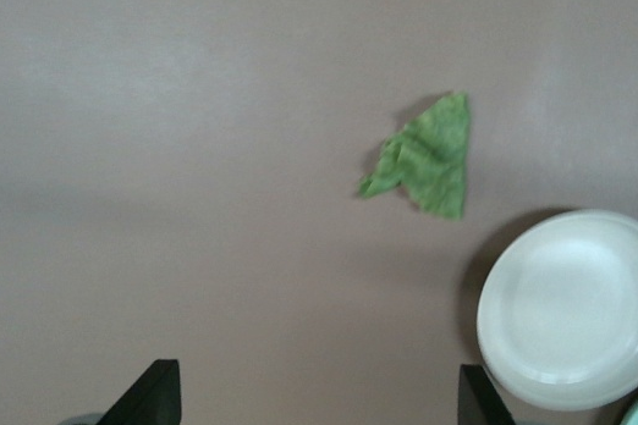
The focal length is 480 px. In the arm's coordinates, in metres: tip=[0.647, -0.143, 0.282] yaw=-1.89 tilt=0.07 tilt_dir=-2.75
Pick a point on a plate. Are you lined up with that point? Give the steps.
Plate: at (578, 315)
Where the gripper would land: (325, 231)
Offset right in the picture ≈ 0.246 m
Offset up in the picture ≈ -0.089 m
Picture right, in the arm's axes = (cos(yaw), sin(yaw)) = (cos(-1.89), sin(-1.89)) = (-0.314, -0.949)
Picture up, in the arm's axes = (-sin(yaw), cos(yaw)) = (0.949, -0.314)
Move = offset right * picture right + offset up * picture up = 0.246 * (-0.314, -0.949) + (-0.089) * (0.949, -0.314) = (-0.162, -0.206) m
Goal = tip + move = (0.647, -0.143) + (-0.162, -0.206) = (0.485, -0.349) m
Distance to move = sqrt((-0.162)^2 + (-0.206)^2) = 0.262 m
Lined up (within 0.02 m)? 0.262 >= 0.02, so no
